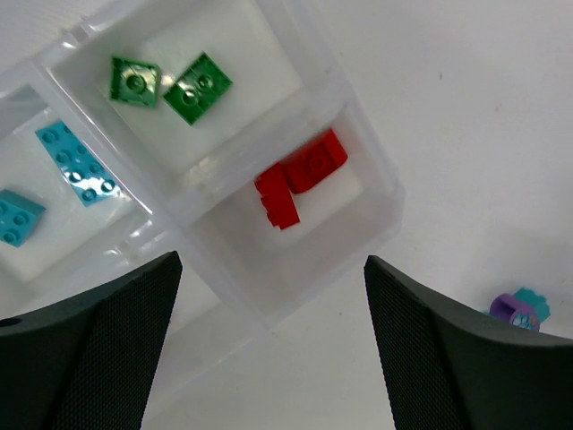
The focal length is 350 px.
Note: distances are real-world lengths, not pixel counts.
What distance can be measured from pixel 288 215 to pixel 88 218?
6.69 inches

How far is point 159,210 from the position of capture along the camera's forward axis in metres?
0.231

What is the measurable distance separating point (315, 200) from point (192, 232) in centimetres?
14.0

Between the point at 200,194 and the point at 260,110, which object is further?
the point at 260,110

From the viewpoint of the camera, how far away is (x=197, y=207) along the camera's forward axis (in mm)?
241

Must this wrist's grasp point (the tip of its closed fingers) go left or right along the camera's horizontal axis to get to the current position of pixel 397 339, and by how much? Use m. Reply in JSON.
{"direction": "right", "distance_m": 0.040}

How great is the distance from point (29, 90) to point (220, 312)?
0.227 m

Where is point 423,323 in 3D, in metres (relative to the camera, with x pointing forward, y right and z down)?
(0.087, 0.034, 0.027)

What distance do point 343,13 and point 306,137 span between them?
0.448 ft

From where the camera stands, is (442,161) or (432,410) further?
(442,161)

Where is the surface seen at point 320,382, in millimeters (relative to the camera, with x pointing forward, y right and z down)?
(418, 43, 198)

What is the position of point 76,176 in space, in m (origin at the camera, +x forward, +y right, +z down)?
(0.261, -0.157, -0.031)

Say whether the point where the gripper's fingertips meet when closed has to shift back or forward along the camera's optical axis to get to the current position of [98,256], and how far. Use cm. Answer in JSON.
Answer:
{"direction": "forward", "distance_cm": 8.2}

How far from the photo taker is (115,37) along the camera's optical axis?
0.218 metres

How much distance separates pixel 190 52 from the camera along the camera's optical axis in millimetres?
278

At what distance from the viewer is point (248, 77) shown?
0.295 m

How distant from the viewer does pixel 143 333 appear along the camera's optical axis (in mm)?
113

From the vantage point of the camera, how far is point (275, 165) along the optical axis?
0.960 ft

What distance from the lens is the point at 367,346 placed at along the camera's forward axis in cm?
42.0

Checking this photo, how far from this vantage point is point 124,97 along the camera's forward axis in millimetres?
261

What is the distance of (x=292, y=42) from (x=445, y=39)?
0.524 ft

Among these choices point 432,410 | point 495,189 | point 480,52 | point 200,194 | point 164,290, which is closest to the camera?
point 432,410

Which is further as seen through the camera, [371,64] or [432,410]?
[371,64]

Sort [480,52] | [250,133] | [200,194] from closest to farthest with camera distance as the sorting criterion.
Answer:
[200,194]
[250,133]
[480,52]

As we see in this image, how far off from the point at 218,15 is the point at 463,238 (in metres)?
0.348

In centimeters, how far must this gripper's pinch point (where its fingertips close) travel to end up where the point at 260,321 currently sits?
14.5

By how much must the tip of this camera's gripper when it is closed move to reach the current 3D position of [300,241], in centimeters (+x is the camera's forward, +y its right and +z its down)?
(20.3, 2.1, 0.7)
